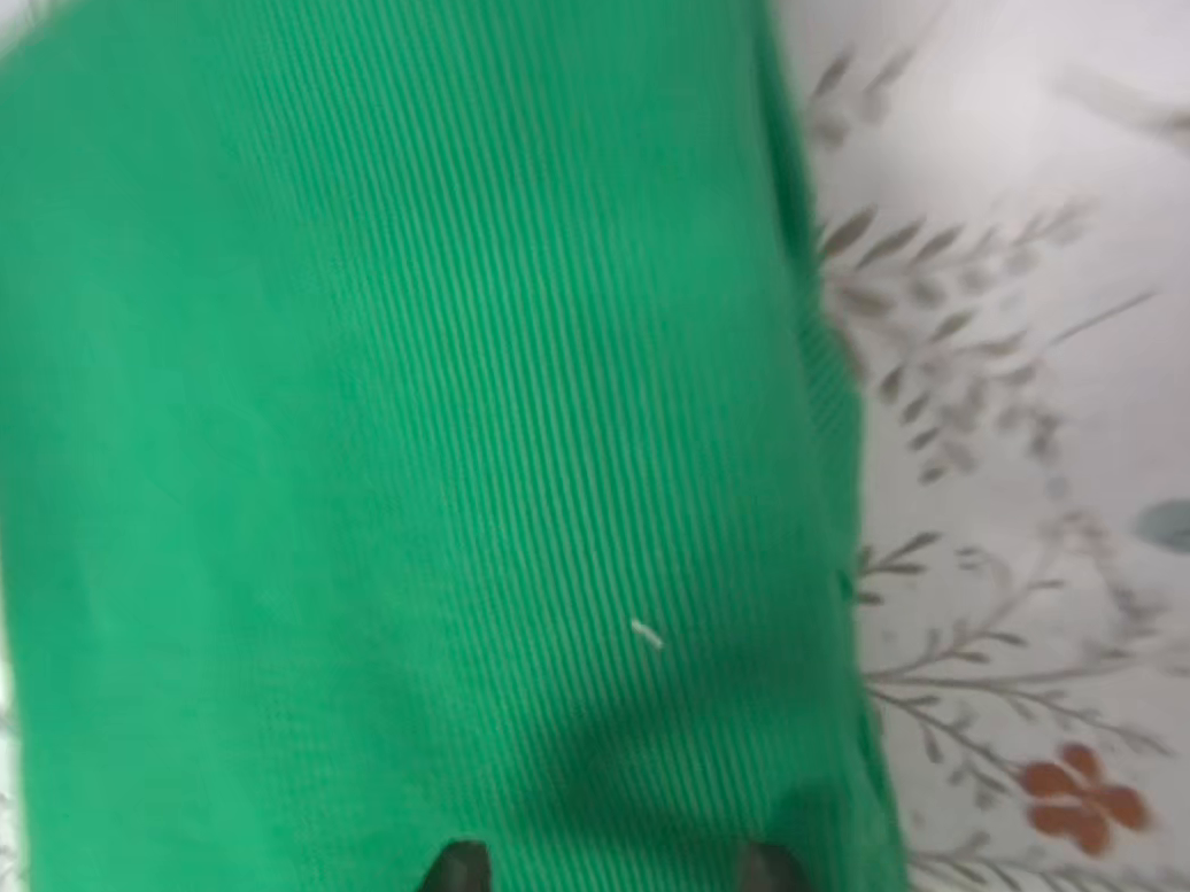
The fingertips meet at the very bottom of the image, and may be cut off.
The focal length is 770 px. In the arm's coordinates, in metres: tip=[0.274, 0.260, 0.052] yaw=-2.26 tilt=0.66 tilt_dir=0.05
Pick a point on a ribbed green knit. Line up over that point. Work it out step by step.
Ribbed green knit: pixel (373, 212)
Going straight down, the gripper lands at: (616, 880)
Error right in the image ≈ -0.026 m
Error up in the image ≈ 0.079 m
Image right, in the arm's axes = (cos(yaw), sin(yaw)) = (cos(-2.26), sin(-2.26)) = (-0.636, -0.772)
Image up, in the arm's axes = (-sin(yaw), cos(yaw)) = (0.772, -0.636)
Move = error right × image right + error up × image up = -0.026 × (-0.636, -0.772) + 0.079 × (0.772, -0.636) = (0.078, -0.030) m
New position = tip + move = (0.274, 0.260) + (0.078, -0.030) = (0.352, 0.230) m
Distance to move = √(0.078² + (-0.030)²) = 0.084 m
Lined up already (within 0.02 m)? 0.084 ≥ 0.02, so no
